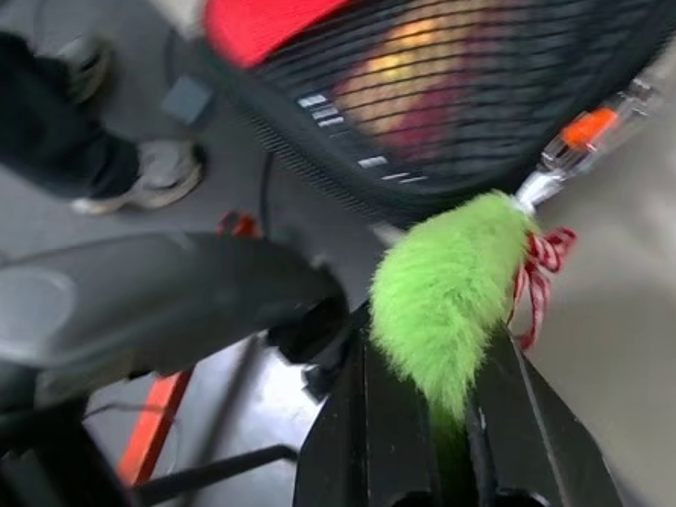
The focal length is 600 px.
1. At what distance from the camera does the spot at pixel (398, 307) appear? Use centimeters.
around 7.7 centimeters
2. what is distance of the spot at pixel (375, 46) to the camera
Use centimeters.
around 15.2 centimeters
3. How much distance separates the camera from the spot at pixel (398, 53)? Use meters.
around 0.150 meters
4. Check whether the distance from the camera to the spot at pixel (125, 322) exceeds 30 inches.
no
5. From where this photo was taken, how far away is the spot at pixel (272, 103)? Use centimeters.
around 15.6 centimeters
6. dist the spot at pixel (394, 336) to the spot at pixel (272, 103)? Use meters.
around 0.097 meters
